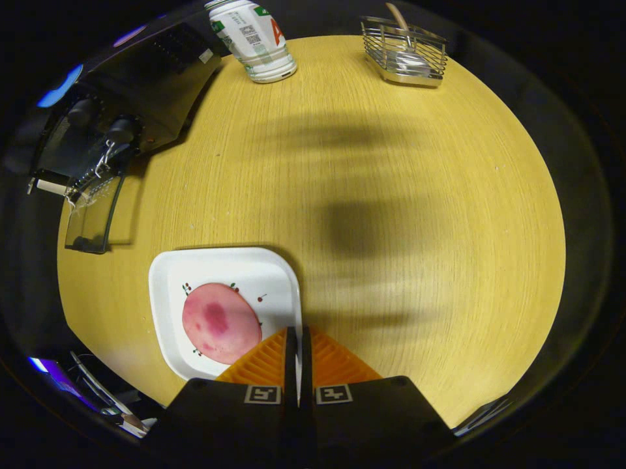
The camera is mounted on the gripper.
Q: how much deeper in the frame is the surface at (198,99) than the surface at (370,352)
Use inches. Round it.
A: 3 inches
Q: how much deeper in the frame is the surface at (204,271) than the surface at (428,316)
Use inches. Round it.
A: 1 inch
Q: depth from camera for the surface at (428,193)
Use inches. Round it.
A: 6 inches
Q: Find the depth of the surface at (303,317). Use inches. Round it.
A: 6 inches
Q: Check whether the distance from the camera to the surface at (409,217) is below 3 inches. Write 1 for yes and 0 for no.
A: 0
